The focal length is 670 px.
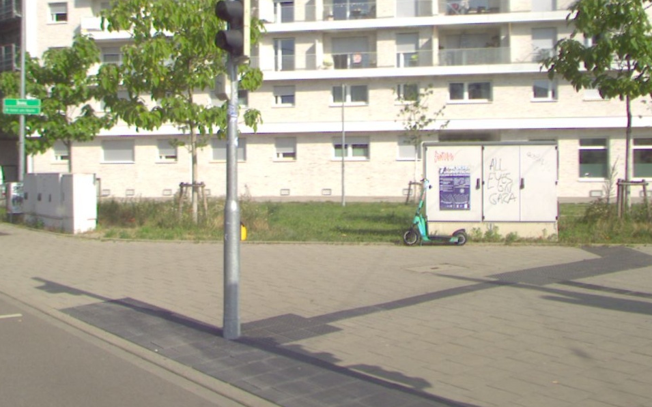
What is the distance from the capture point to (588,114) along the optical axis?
38417 millimetres

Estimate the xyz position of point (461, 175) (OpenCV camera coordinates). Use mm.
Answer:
(2667, -545, 13528)

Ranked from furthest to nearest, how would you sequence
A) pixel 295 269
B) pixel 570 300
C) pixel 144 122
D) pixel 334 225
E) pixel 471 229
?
pixel 334 225
pixel 144 122
pixel 471 229
pixel 295 269
pixel 570 300

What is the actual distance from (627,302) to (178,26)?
10898 mm

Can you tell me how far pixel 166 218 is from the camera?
1606 cm

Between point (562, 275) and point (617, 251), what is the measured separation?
3214 millimetres

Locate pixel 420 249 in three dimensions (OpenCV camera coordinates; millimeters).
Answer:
(1731, 800, 12617)

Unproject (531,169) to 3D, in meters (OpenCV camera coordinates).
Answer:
(3.98, -0.66, 13.45)

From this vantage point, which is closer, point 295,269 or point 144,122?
point 295,269

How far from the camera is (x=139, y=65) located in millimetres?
13844

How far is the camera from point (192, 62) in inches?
708

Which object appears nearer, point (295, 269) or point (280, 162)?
point (295, 269)

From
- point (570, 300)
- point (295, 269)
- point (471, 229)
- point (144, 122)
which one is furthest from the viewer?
point (144, 122)

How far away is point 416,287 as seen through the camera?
8.78 metres

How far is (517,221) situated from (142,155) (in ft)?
105

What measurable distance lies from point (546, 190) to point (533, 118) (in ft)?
87.4

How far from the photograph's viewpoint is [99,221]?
60.2 ft

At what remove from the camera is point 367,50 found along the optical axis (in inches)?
1576

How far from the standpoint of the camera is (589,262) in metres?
11.1

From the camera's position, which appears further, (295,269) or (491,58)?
(491,58)

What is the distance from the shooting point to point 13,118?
22009 millimetres

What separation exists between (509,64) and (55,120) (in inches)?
1017

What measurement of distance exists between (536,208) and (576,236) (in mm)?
1068
